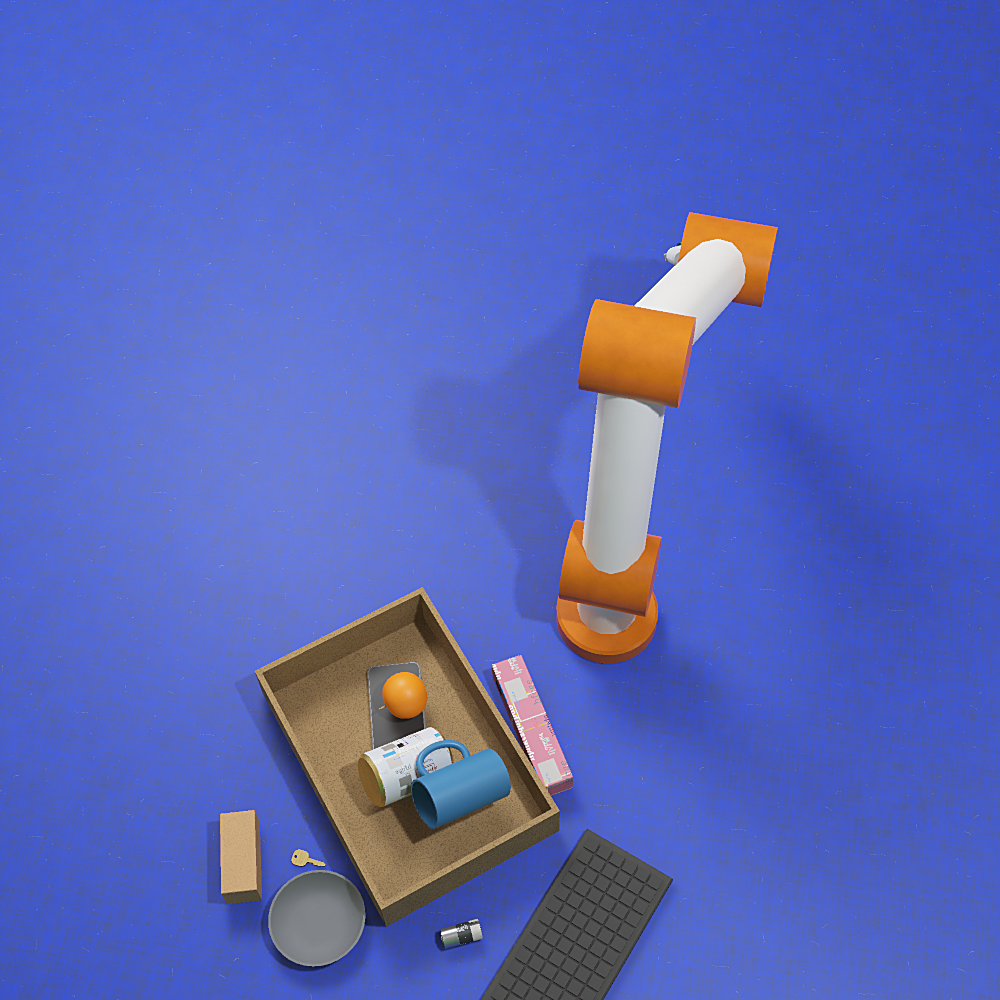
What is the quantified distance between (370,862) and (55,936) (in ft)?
1.366

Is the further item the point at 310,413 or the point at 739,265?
the point at 310,413

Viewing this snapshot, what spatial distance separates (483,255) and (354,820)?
996 millimetres

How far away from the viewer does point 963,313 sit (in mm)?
2541

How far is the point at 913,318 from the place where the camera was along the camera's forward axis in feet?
8.327

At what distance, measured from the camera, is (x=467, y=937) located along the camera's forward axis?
2010 millimetres

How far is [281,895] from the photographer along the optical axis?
2045 millimetres

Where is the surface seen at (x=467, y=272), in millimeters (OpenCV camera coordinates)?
(-54, -377, 2609)

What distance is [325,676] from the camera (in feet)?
7.305

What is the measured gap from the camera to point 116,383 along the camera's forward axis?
2506 millimetres

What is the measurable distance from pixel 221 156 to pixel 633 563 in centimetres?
116.9

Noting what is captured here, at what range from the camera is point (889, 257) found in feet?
8.547

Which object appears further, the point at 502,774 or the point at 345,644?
the point at 345,644

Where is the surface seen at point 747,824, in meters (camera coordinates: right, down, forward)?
(0.330, 0.433, 2.103)

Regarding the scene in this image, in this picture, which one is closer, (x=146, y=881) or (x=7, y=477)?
(x=146, y=881)

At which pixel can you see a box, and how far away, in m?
(532,724), 2.141 m

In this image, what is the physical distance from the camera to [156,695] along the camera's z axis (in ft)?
7.285

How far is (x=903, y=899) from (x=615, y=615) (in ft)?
1.727

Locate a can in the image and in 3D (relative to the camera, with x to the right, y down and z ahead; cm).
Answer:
(398, 766), at (-13.2, 34.7, 205.5)
